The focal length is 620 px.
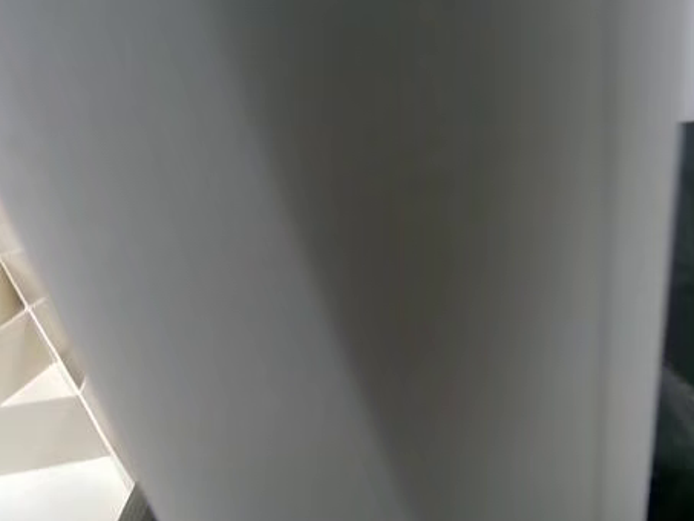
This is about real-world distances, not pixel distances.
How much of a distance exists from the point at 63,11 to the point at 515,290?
38 mm

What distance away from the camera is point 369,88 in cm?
4.3

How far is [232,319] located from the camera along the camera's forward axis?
49mm

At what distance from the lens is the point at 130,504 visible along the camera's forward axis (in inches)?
2.55

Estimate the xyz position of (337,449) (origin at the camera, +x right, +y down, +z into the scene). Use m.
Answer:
(-0.001, 0.017, 0.054)

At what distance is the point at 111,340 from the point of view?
0.05 m

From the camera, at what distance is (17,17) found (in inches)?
1.62

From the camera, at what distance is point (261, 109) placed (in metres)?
0.04

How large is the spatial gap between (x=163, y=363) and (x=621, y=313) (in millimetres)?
38

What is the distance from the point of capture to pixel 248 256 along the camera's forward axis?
0.155 feet

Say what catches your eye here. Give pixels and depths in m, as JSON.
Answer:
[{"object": "leg", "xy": [388, 235], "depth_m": 0.047}]

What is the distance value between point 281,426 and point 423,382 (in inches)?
0.51

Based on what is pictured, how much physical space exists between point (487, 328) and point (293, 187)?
1.9 centimetres

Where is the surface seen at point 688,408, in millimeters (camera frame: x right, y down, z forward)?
(37, 16, 66)

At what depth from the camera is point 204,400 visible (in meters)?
0.05
